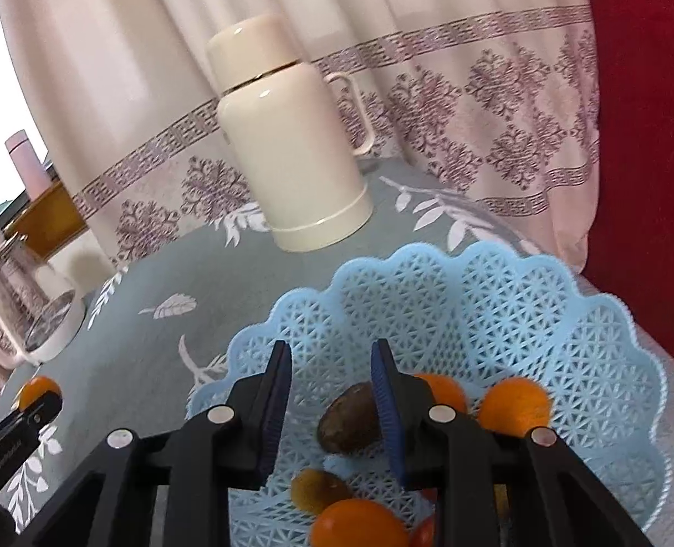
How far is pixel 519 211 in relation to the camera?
694mm

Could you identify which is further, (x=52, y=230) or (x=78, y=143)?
(x=52, y=230)

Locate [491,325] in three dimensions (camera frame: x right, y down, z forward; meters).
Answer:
(0.087, 0.030, 0.177)

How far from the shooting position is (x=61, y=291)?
427 mm

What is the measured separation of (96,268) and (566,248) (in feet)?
3.879

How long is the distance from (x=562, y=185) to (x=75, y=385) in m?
1.029

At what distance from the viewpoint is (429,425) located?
0.072 meters

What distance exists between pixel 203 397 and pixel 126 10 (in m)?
0.602

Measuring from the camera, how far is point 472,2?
0.451m

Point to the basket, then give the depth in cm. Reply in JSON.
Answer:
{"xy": [529, 308], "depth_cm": 16.0}

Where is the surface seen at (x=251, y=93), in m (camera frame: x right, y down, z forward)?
(-0.079, -0.168, 0.279)

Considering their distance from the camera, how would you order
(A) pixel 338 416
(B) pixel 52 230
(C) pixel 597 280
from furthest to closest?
(C) pixel 597 280, (B) pixel 52 230, (A) pixel 338 416

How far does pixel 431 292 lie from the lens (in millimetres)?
198

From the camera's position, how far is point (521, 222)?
0.711 meters

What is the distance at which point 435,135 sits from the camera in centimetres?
52.6

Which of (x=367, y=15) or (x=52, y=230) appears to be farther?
(x=52, y=230)

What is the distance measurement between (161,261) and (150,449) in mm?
476

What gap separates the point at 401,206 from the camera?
13.79 inches
